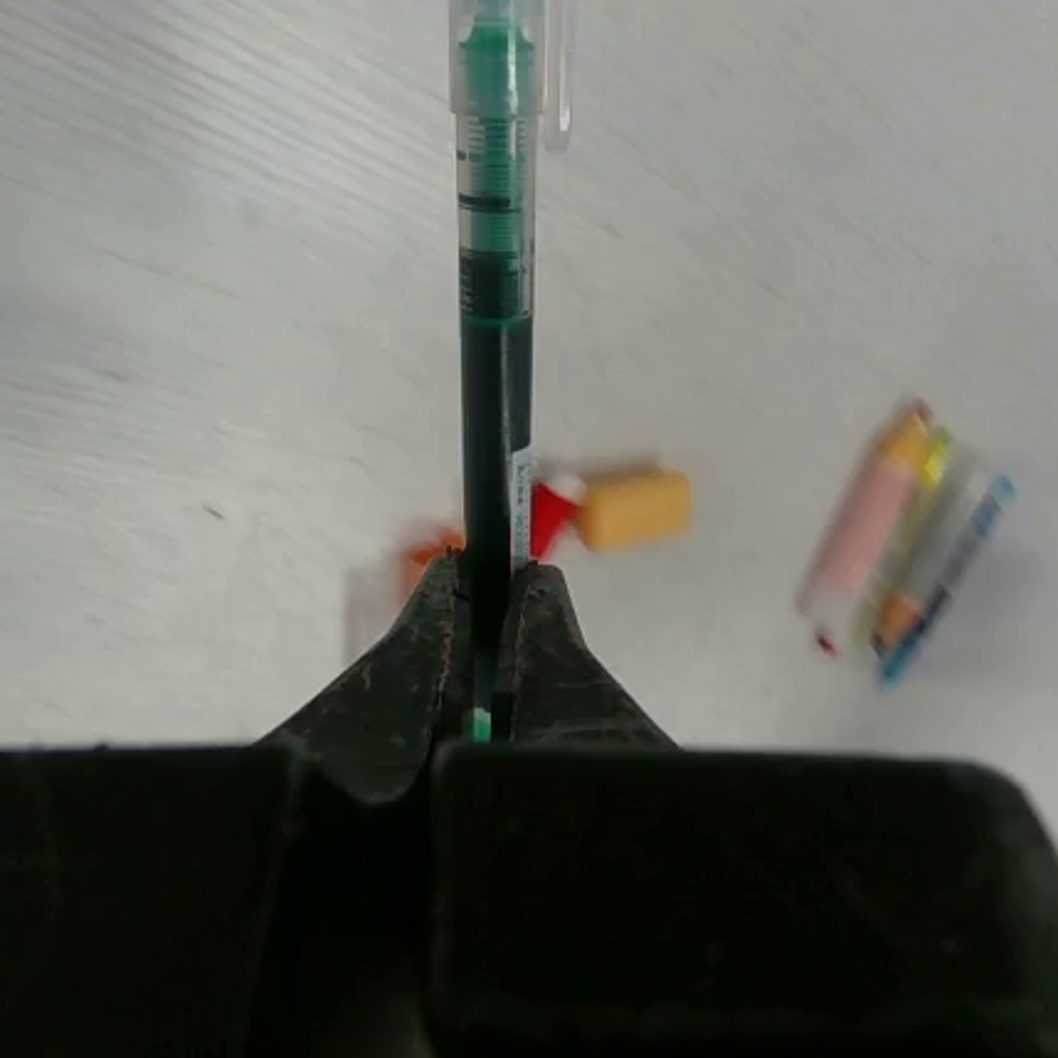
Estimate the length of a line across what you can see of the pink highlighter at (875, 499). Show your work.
Actual span ≈ 10.8 cm
Opposite edges: (816, 634), (918, 404)
Apparent span = √((918 − 816)² + (634 − 404)²) = 252 px
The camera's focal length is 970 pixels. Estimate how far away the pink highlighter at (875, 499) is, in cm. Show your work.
Distance from the camera = focal length × actual span / apparent span = 970 × 10.8 / 252 = 41.6 cm
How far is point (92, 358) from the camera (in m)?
0.24
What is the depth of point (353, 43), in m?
0.24
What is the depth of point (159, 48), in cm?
21.9
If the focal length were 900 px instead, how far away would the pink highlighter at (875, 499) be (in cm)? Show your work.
Distance from the camera = focal length × actual span / apparent span = 900 × 10.8 / 252 = 38.6 cm
